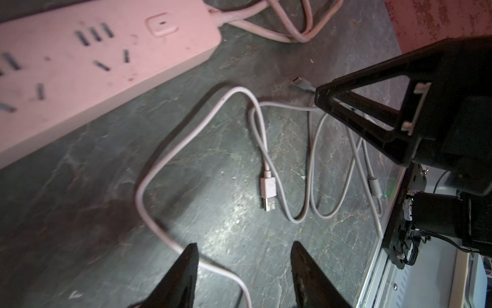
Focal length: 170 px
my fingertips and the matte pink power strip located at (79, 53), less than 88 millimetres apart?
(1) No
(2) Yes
1
